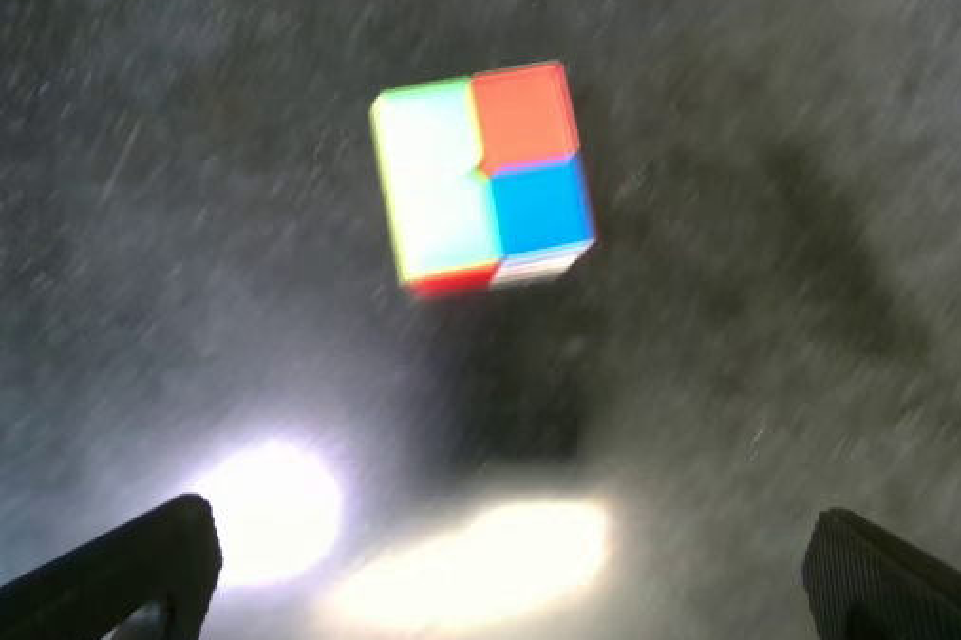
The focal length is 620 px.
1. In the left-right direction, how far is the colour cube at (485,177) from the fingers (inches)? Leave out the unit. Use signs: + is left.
+0.4
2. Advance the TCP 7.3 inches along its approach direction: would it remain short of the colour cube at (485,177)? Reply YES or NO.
NO.
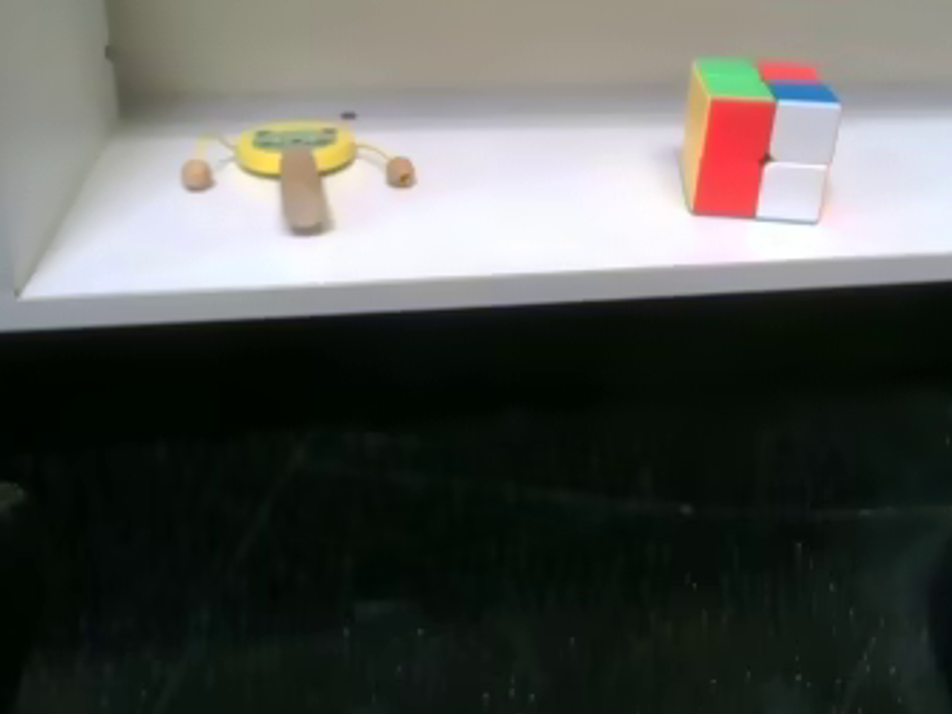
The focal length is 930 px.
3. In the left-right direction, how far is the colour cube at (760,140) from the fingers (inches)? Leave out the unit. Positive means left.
-3.9
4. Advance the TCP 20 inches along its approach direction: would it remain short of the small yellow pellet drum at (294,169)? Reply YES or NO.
NO.
